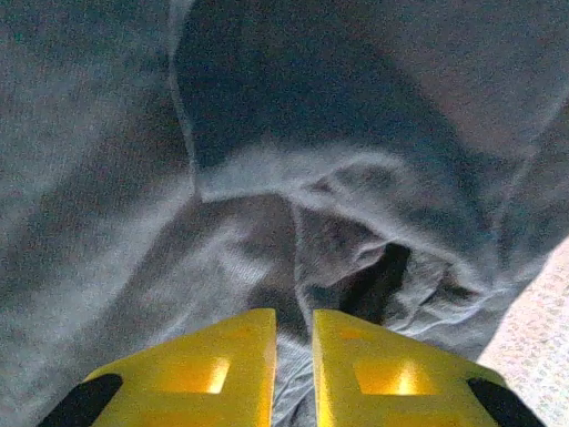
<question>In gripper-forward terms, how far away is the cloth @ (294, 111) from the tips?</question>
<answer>About 43 millimetres</answer>
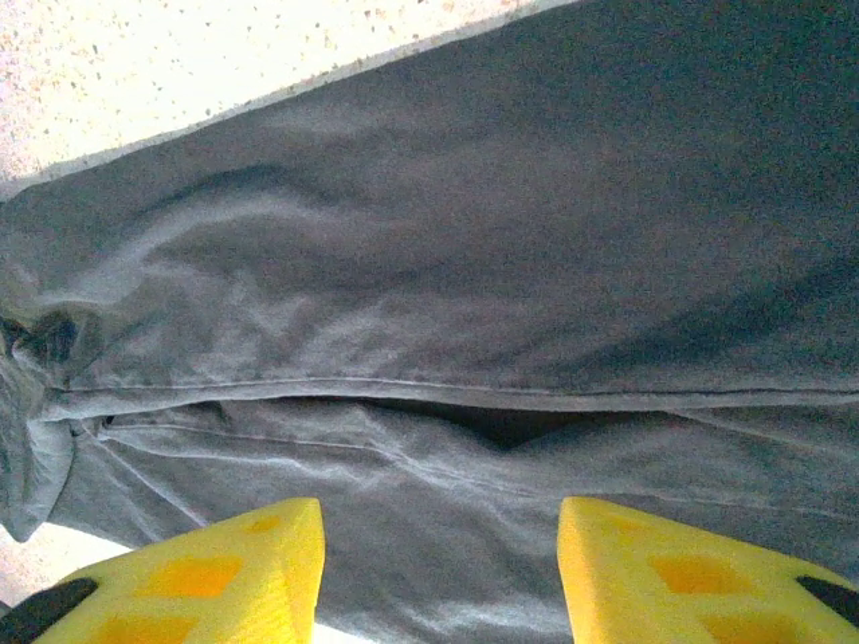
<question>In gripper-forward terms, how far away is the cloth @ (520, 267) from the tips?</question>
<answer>About 96 millimetres</answer>
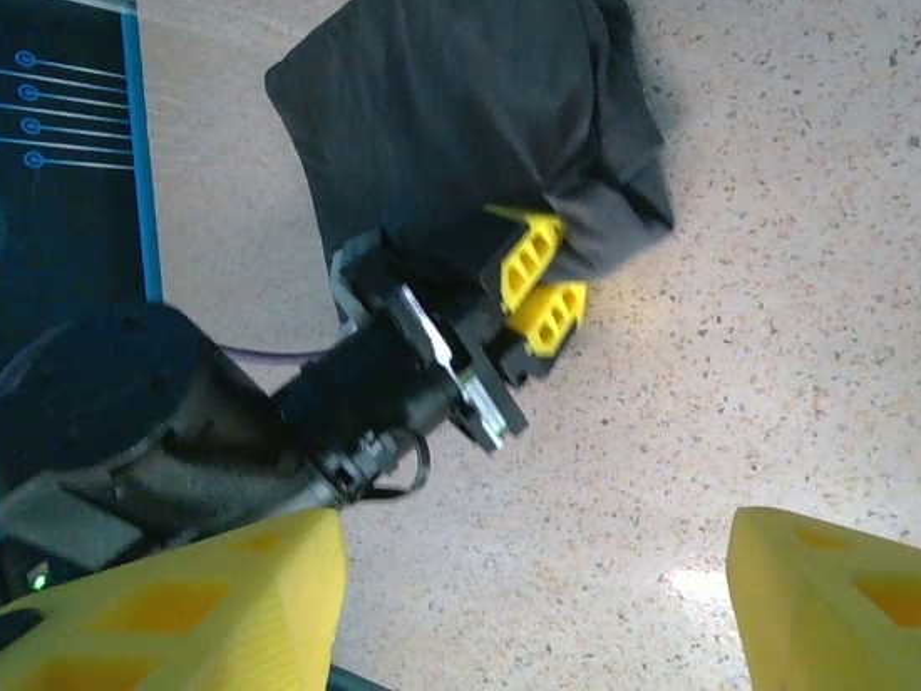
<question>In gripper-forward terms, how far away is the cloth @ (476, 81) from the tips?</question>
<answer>About 296 millimetres</answer>
